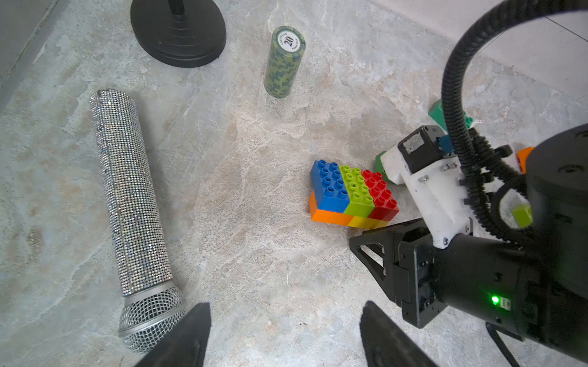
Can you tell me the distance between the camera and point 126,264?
168 mm

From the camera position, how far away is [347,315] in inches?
9.39

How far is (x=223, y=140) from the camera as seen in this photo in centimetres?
25.3

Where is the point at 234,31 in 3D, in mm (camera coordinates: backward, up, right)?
(-295, 215, -74)

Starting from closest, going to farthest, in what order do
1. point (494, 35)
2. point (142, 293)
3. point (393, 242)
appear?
point (494, 35)
point (142, 293)
point (393, 242)

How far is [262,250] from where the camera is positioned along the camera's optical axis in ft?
0.766

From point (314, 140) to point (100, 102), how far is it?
0.233 meters

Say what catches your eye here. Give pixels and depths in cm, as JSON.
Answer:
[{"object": "glittery silver microphone", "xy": [133, 197], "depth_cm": 18.4}, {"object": "yellow brick", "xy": [365, 222], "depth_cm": 25.2}, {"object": "small two-layer lego slab", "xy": [352, 197], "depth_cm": 23.1}]

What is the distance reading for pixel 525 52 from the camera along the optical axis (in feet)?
1.437

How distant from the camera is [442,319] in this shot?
0.268 m

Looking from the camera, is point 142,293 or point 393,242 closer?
point 142,293

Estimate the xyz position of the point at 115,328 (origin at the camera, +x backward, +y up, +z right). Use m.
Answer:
(-0.187, -0.116, -0.155)

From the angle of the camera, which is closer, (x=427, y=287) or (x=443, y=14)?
(x=427, y=287)

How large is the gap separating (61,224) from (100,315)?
90 millimetres

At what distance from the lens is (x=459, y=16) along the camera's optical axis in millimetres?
402

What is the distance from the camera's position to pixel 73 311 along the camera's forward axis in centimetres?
18.3

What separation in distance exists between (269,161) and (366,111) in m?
0.176

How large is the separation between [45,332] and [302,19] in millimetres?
467
